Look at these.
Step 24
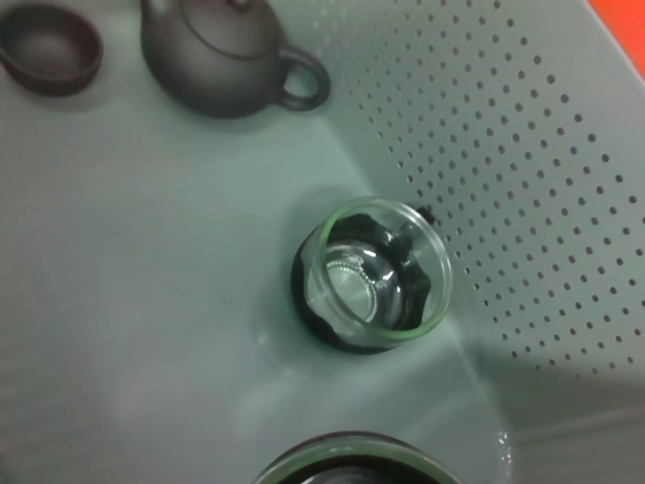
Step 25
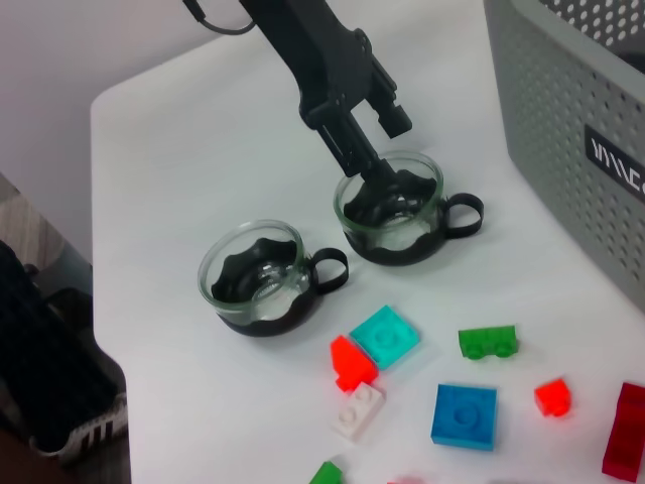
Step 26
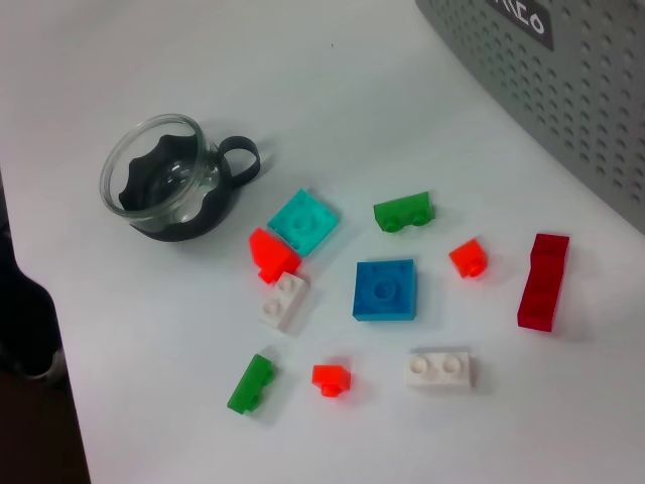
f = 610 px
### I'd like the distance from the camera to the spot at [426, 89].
Looking through the camera, the spot at [426, 89] is about 38.9 centimetres away.

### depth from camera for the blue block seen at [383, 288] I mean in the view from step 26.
Measured from the camera, the blue block seen at [383, 288] is 32.9 centimetres away.

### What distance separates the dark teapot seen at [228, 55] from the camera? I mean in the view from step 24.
Along the camera's viewing axis, the dark teapot seen at [228, 55] is 32.2 centimetres out.

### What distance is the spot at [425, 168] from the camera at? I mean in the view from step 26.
The spot at [425, 168] lies at roughly 36.3 centimetres from the camera.

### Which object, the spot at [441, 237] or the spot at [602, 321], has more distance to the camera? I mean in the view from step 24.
Ranking the spot at [441, 237] and the spot at [602, 321] by depth, the farther comes out as the spot at [441, 237].

